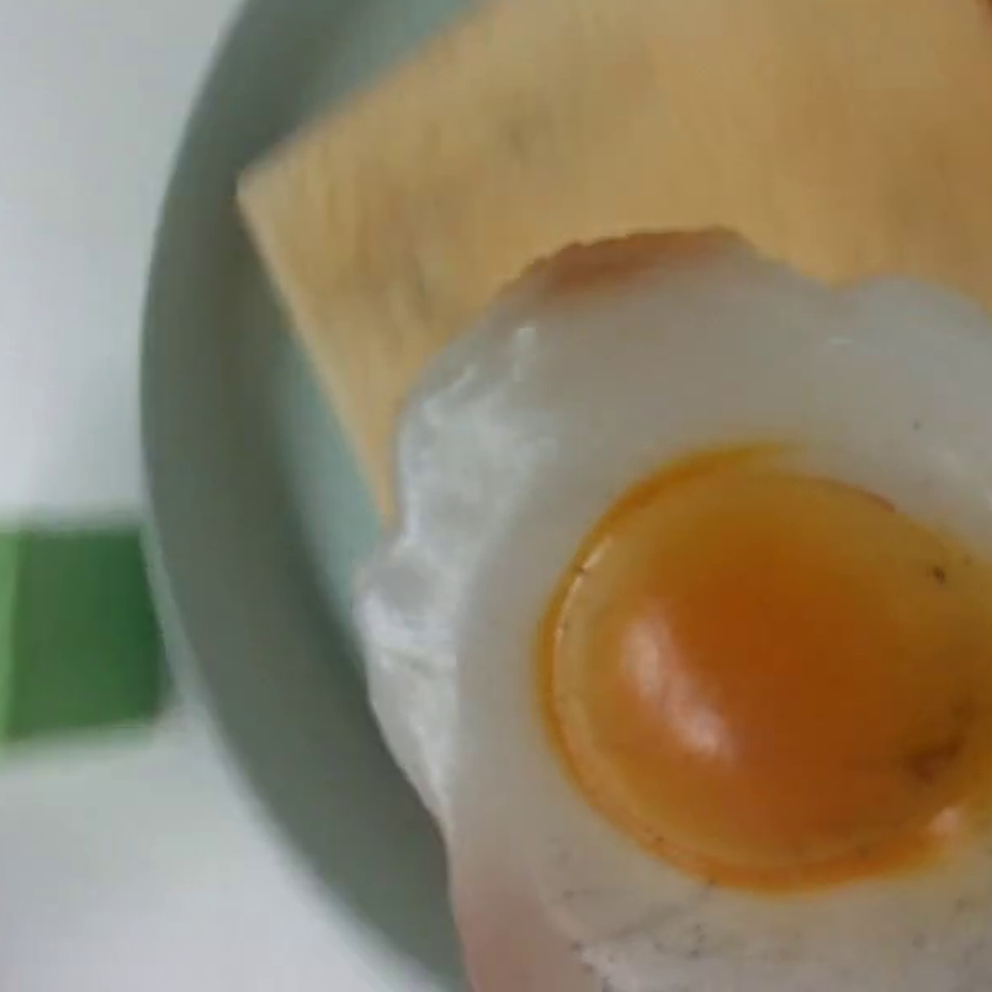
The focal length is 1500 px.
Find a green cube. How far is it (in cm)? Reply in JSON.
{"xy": [4, 612], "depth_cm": 23.8}
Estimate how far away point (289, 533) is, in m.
0.25
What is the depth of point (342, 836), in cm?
22.8
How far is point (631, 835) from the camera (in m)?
0.12
